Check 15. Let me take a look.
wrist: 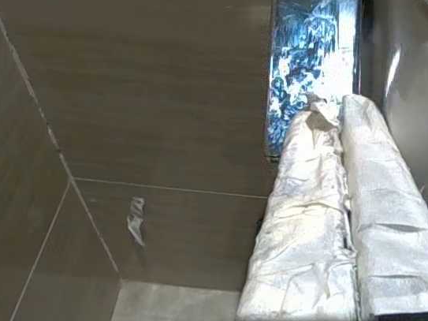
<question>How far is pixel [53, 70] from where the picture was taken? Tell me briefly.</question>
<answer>Pixel [53, 70] sits about 52.0 cm away.</answer>
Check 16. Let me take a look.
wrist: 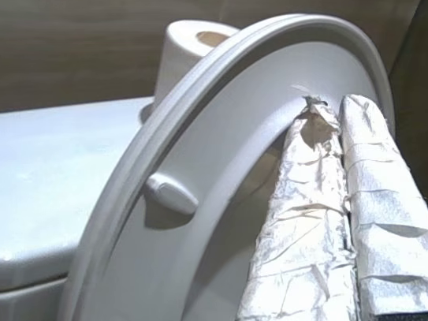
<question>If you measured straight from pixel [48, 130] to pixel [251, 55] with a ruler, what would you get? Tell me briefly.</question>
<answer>About 21.4 cm apart.</answer>
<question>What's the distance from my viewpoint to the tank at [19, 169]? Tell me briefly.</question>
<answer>Depth: 41.2 cm.</answer>
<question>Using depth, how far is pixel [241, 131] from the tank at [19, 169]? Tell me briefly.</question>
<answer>Best guess: 17.7 cm.</answer>
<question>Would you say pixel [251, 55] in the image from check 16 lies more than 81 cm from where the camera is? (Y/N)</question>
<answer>N</answer>
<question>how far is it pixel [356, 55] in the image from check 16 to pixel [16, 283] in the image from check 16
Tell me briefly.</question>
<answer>Estimated: 30.5 cm.</answer>
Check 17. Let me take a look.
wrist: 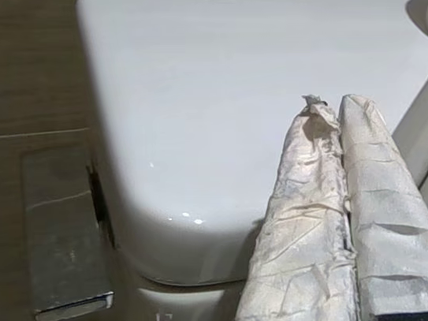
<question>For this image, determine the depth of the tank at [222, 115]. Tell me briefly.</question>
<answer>18.8 cm from the camera.</answer>
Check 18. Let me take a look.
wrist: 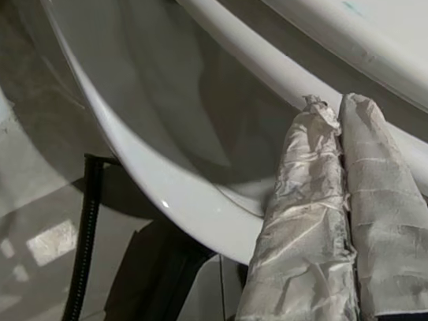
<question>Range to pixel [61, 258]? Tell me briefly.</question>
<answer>Its depth is about 84.6 cm.</answer>
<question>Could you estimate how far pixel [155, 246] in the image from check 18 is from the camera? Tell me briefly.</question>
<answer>I'd say 90.4 cm.</answer>
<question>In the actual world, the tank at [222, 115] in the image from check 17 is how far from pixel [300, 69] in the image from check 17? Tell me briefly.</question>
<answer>About 4.9 cm apart.</answer>
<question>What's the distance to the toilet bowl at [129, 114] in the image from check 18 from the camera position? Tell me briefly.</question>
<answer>That's 40.8 cm.</answer>
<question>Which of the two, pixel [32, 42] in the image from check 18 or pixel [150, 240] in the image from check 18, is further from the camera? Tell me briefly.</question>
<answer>Pixel [150, 240] in the image from check 18 is the more distant one.</answer>
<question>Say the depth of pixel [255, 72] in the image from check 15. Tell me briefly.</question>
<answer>47.7 cm.</answer>
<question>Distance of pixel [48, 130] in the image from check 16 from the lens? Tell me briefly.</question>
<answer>It's about 46.4 cm away.</answer>
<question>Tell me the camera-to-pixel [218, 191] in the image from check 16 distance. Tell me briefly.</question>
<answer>36.6 cm or so.</answer>
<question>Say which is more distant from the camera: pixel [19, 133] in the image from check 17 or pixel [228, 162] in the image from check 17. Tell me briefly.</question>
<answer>Pixel [19, 133] in the image from check 17 is the farther one.</answer>
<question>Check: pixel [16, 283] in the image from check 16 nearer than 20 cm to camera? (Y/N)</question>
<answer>N</answer>
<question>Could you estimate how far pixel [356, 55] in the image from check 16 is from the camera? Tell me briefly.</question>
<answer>Maybe 41.7 cm.</answer>
